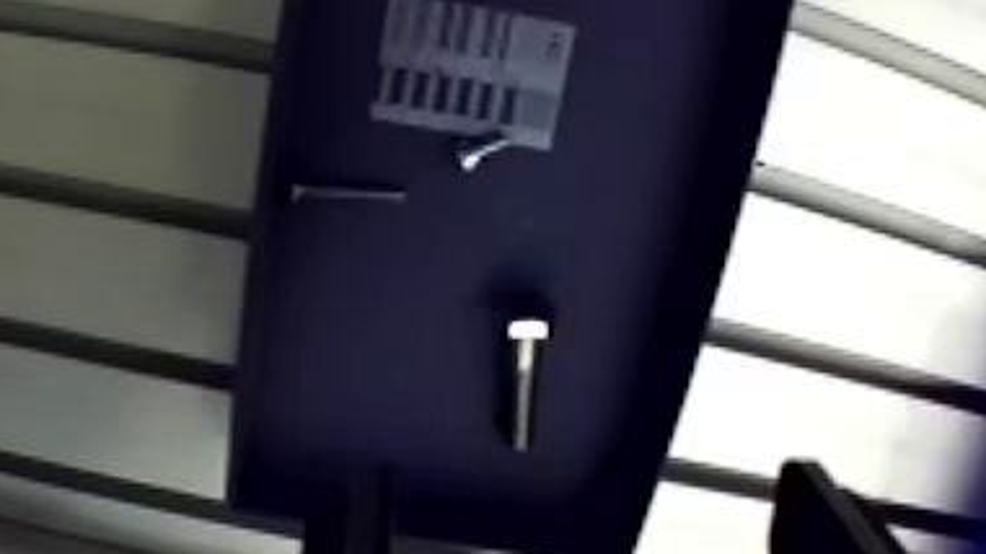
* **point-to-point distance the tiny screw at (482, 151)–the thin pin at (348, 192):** 3.8 centimetres
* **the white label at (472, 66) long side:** 5.0 centimetres
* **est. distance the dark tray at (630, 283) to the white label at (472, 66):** 7.8 centimetres
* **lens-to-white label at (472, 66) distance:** 25.7 centimetres
